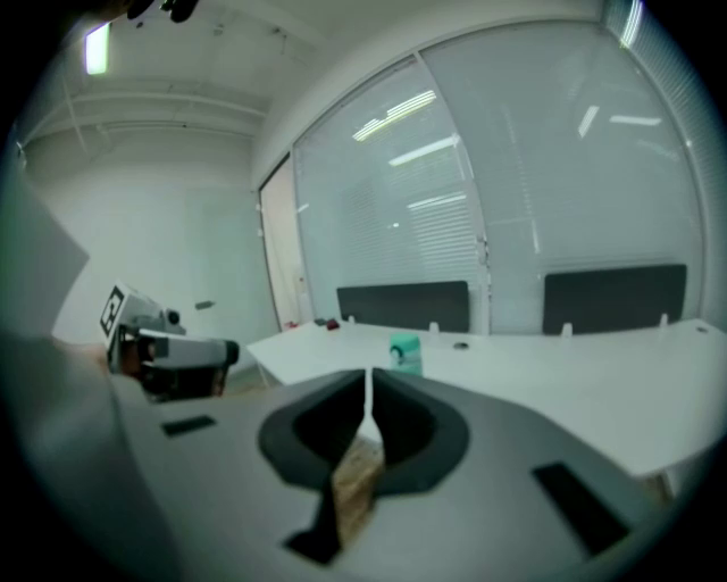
**is the spot at pixel (491, 223) more distant from the lens than the spot at pixel (375, 297)**
no

**What's the z-distance of the spot at pixel (418, 242) from the camera? A rough figure will do. Reply in plain English.**
The spot at pixel (418, 242) sits about 31 inches away.

**Tell me which of the spot at pixel (377, 327) and the spot at pixel (231, 241) sits nearer to the lens. Reply in plain English.**
Should be the spot at pixel (377, 327).

**Roughly how far is the spot at pixel (392, 266) from the spot at pixel (418, 242) in the actual scene? A rough figure will do. Reply in plain English.**
Roughly 7 inches.

**What distance separates the spot at pixel (392, 266) from the camera? A rough figure will do. Reply in plain English.**
Roughly 35 inches from the viewpoint.

**Quick one: depth of the spot at pixel (389, 163)? A rough figure will do. Reply in plain English.**
I'd say 31 inches.

